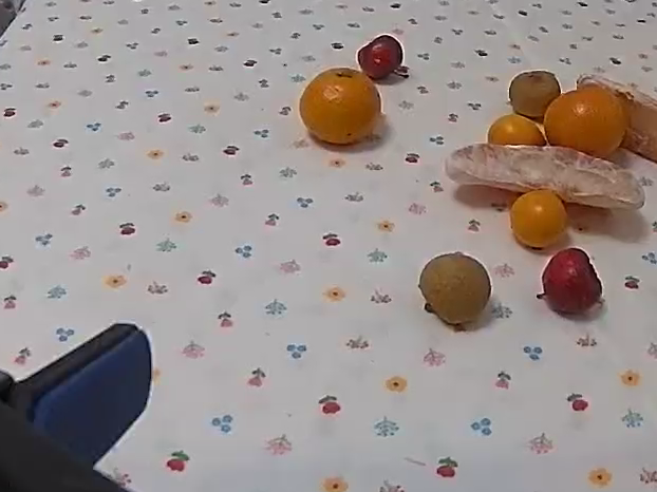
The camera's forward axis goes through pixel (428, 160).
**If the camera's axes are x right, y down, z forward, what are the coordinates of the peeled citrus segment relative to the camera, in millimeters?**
[58, 14, 352]

